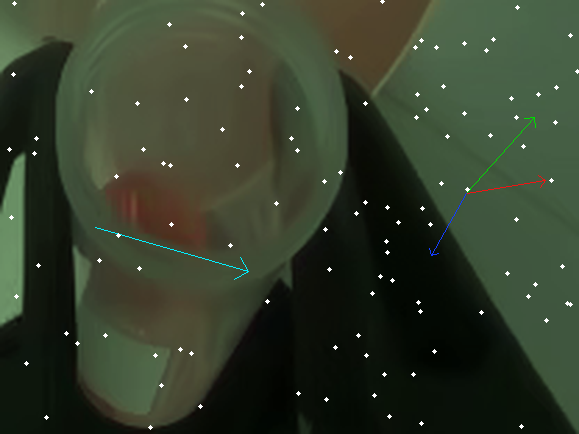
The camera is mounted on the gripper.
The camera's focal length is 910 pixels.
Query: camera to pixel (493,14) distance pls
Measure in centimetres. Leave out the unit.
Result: 40.9
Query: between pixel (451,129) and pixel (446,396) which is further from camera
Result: pixel (451,129)
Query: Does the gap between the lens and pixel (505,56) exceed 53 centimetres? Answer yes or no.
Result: no
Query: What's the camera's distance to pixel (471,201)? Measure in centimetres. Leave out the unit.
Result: 50.6
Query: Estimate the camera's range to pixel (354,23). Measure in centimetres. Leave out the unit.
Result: 32.7
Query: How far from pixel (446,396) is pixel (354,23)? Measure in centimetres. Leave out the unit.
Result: 25.8
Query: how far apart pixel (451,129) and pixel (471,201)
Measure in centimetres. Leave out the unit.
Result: 4.6
